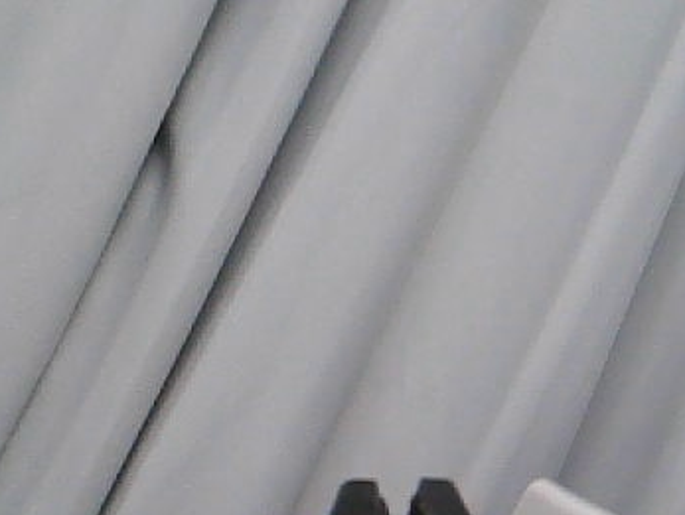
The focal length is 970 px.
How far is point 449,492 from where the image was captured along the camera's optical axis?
0.106 m

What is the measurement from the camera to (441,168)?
657 millimetres

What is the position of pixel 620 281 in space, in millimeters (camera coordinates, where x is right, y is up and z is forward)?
(185, -16, 637)

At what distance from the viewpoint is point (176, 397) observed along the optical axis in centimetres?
62.8

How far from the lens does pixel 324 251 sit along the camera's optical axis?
2.106 feet

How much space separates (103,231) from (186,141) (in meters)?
0.081

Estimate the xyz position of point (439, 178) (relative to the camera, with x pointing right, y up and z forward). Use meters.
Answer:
(0.066, 0.054, 0.657)

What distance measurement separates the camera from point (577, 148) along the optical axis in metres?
0.654

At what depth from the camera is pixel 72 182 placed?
2.143 ft

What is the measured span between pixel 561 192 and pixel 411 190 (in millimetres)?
102

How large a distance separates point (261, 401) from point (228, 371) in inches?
1.14

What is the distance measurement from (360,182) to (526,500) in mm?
242

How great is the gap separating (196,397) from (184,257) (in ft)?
0.297

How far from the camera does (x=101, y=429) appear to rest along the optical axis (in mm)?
620

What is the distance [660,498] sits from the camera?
0.624m

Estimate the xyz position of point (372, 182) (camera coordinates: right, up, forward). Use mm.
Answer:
(20, 50, 648)

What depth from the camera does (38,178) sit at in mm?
657

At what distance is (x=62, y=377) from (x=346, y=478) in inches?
7.65
